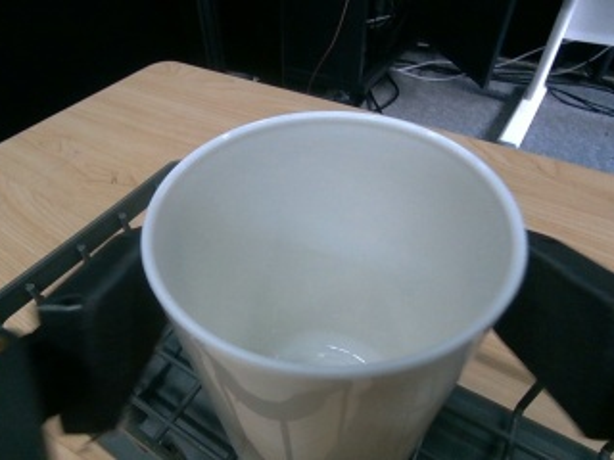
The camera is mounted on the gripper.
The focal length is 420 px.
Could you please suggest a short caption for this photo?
An empty cup above a wire basket
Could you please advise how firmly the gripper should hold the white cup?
Gently, to avoid damaging it
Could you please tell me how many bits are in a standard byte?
Eight bits
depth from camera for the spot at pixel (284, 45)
About 1374 millimetres.
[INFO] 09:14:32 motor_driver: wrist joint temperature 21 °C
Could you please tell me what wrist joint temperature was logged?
The logged wrist joint temperature was 21 °C.
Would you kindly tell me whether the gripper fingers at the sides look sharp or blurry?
Blurry
